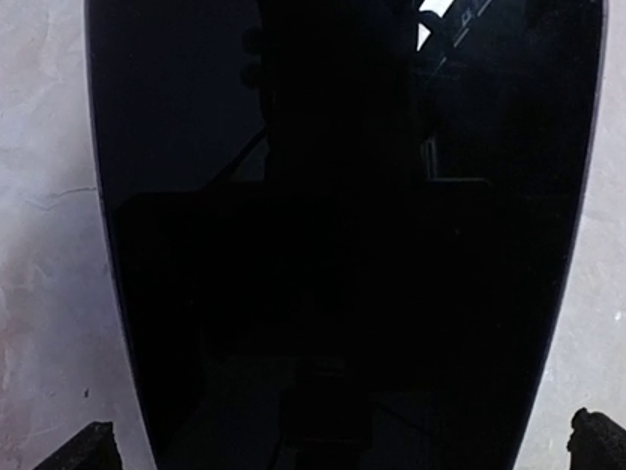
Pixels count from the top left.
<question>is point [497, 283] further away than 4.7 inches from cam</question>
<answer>No</answer>
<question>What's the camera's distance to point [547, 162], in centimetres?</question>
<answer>6.8 centimetres</answer>
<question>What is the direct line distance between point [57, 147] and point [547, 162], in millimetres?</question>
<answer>154 millimetres</answer>
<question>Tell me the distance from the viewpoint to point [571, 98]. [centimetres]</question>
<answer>6.4 centimetres</answer>
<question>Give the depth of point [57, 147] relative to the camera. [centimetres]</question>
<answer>16.4 centimetres</answer>
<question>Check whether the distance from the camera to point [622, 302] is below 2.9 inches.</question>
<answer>No</answer>
